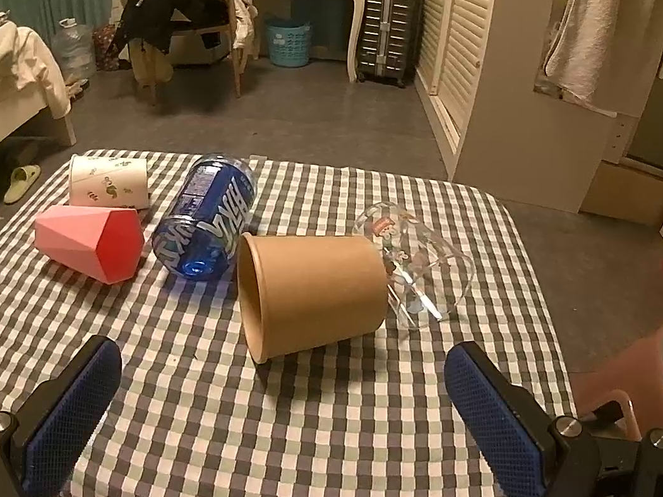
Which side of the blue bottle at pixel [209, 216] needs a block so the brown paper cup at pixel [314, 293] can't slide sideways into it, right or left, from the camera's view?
Right
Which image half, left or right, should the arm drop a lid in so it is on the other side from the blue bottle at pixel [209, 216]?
Right
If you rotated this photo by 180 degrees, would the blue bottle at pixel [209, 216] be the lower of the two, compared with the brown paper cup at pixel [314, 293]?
Yes
